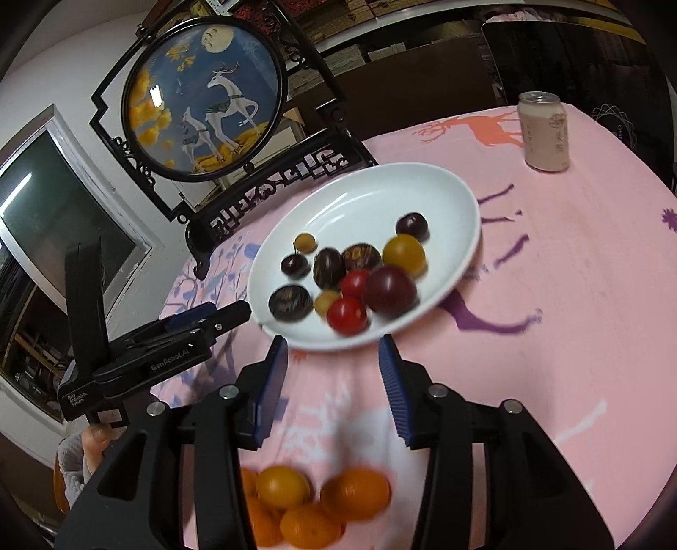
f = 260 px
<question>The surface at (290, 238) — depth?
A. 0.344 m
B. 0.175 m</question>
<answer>A.</answer>
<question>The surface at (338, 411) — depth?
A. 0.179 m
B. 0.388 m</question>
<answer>A.</answer>
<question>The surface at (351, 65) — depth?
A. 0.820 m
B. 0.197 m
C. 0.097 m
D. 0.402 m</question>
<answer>A.</answer>
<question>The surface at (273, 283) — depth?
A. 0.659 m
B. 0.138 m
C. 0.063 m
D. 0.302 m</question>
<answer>D.</answer>
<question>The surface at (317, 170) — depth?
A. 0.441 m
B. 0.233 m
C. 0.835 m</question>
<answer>A.</answer>
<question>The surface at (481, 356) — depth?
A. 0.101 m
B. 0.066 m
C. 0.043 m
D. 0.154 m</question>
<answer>D.</answer>
